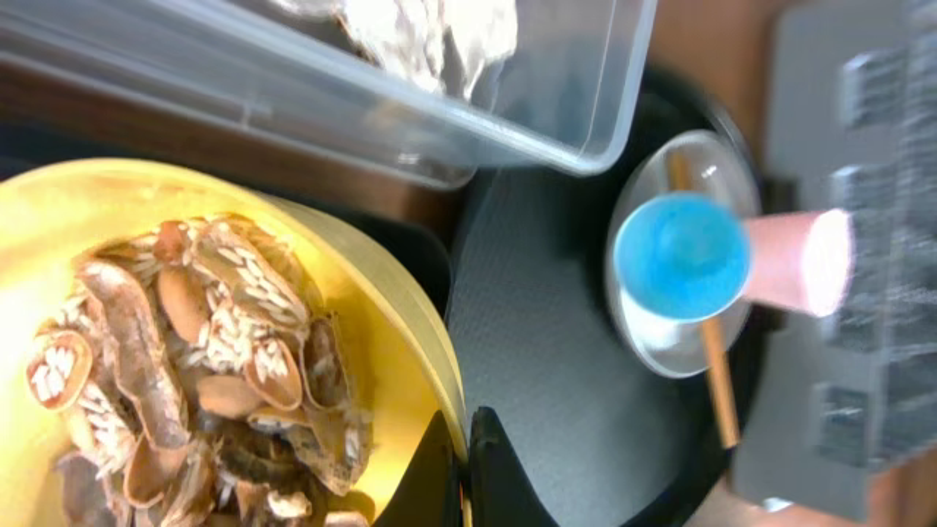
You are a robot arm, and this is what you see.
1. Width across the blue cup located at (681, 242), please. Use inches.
2.9 inches.
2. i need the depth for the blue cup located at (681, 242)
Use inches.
10.9 inches.
